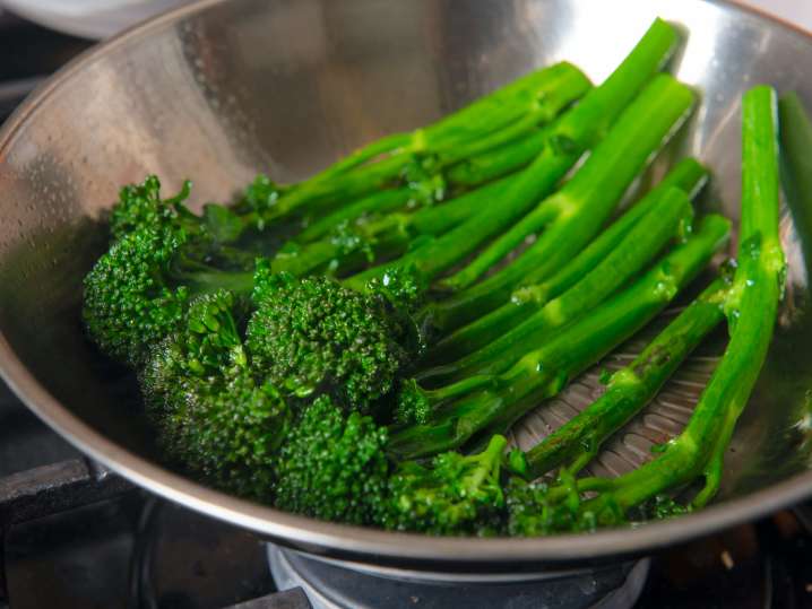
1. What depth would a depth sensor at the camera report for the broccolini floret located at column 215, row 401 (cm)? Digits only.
34.0
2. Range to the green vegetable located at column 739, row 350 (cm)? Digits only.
38.3
